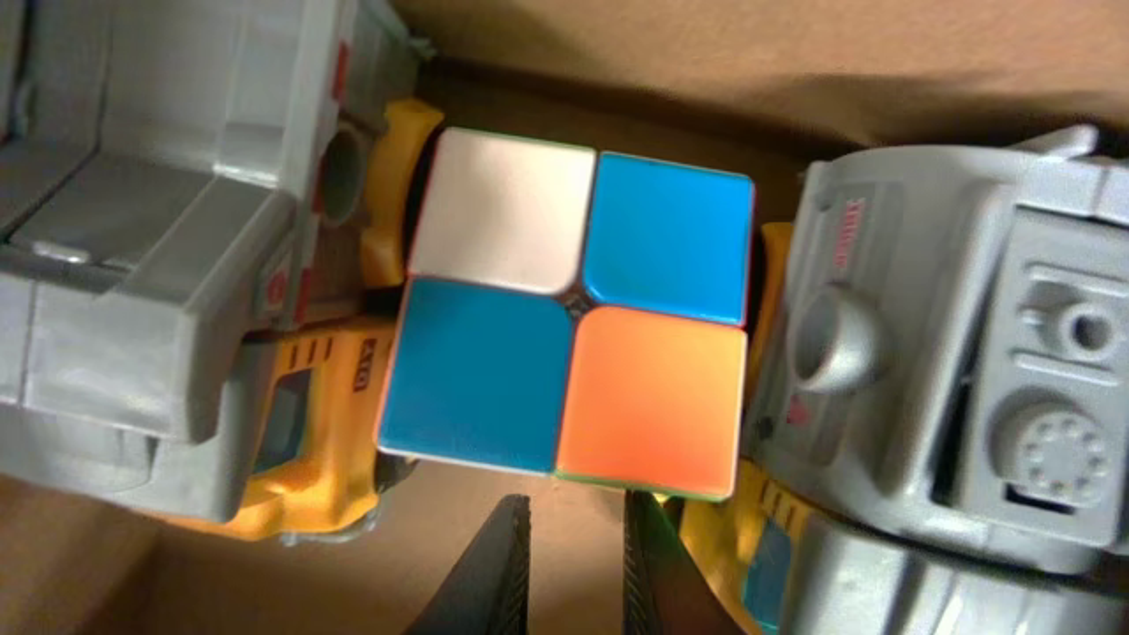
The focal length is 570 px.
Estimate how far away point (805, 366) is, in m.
0.08
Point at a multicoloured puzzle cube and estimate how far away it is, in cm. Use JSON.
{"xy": [567, 376], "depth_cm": 9.2}
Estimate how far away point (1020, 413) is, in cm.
6.8
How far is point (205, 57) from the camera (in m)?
0.07
